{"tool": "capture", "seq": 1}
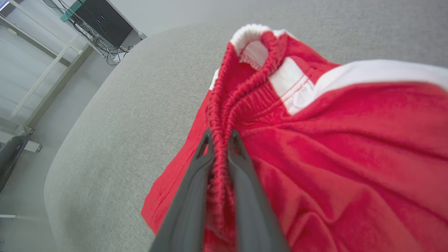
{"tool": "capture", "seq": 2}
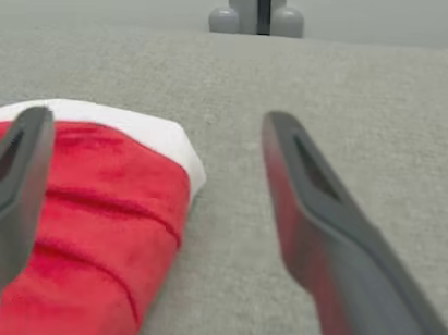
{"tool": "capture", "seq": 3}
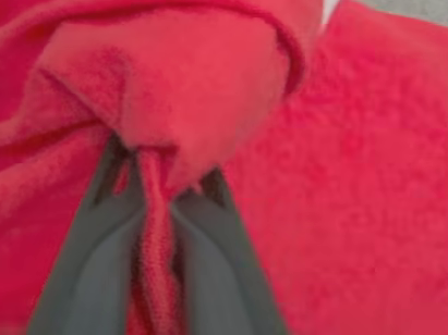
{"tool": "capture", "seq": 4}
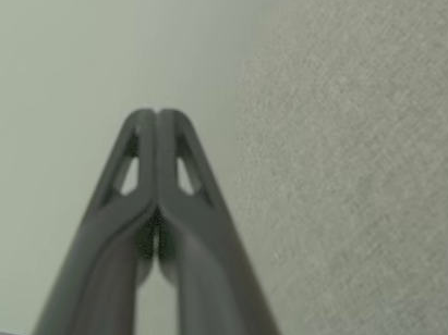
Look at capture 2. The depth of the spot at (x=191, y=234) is 22.1 cm.
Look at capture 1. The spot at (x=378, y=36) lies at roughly 15.7 cm from the camera.
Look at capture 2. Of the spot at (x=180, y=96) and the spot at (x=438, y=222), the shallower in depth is the spot at (x=438, y=222).
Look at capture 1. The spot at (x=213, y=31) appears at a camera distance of 30.4 cm.
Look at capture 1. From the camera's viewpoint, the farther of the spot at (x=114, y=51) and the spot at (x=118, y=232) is the spot at (x=114, y=51).
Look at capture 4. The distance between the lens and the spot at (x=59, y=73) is 75.5 cm.
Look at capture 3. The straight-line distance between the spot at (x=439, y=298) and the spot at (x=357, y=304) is 3.2 cm.
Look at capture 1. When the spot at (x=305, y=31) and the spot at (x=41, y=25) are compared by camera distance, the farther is the spot at (x=41, y=25).
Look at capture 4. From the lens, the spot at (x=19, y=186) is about 91.0 cm away.
